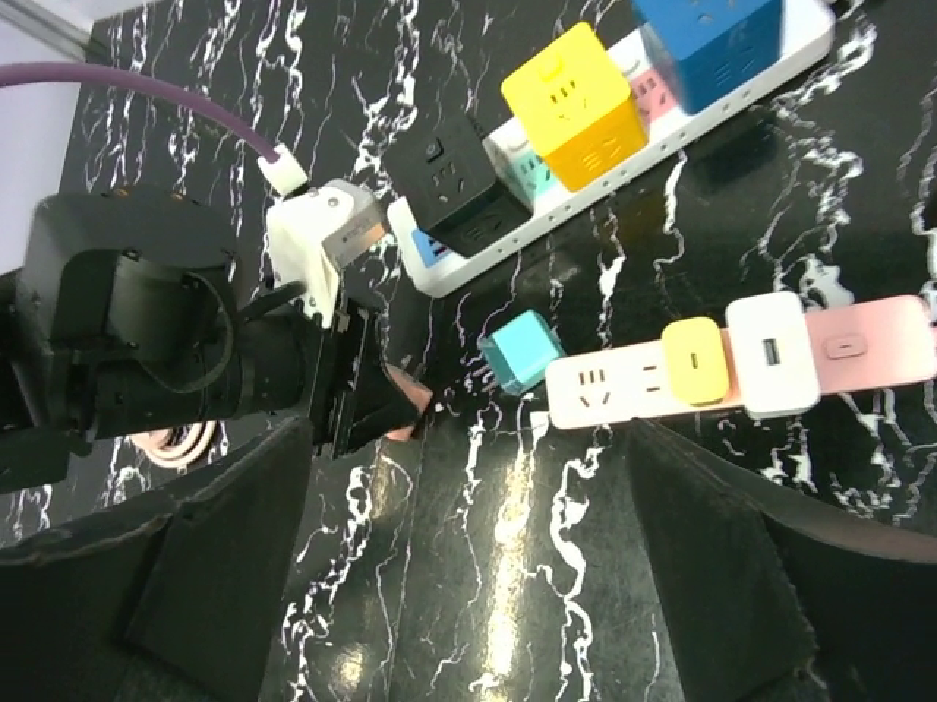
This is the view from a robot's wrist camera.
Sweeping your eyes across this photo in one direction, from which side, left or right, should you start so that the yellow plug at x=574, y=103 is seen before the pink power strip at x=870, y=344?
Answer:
Left.
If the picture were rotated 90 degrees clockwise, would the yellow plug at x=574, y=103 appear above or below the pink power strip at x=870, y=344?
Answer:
Above.
